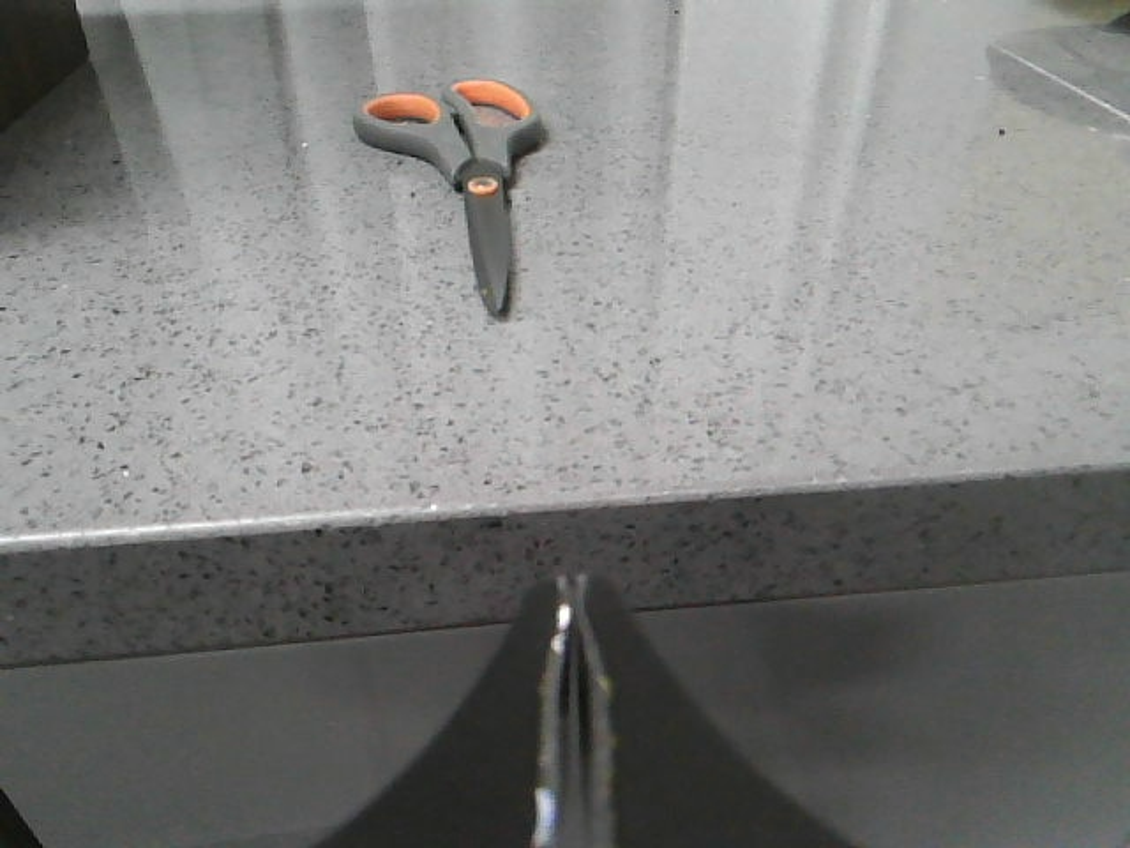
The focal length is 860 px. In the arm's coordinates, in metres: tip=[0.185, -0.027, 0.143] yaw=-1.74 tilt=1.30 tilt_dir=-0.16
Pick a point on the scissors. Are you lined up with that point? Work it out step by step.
Scissors: pixel (472, 133)
Spot straight below the gripper: (583, 804)
Gap right in the picture ≈ -0.037 m
Gap up in the picture ≈ 0.278 m
Picture right, in the arm's axes = (cos(yaw), sin(yaw)) = (cos(-1.74), sin(-1.74)) = (-0.168, -0.986)
Picture up, in the arm's axes = (-sin(yaw), cos(yaw)) = (0.986, -0.168)
Move = gap right · picture right + gap up · picture up = -0.037 · (-0.168, -0.986) + 0.278 · (0.986, -0.168) = (0.280, -0.010) m
Goal = tip + move = (0.185, -0.027) + (0.280, -0.010) = (0.465, -0.037) m
Distance to move = √(0.280² + (-0.010)²) = 0.280 m
Lined up (within 0.02 m)? 0.280 ≥ 0.02, so no
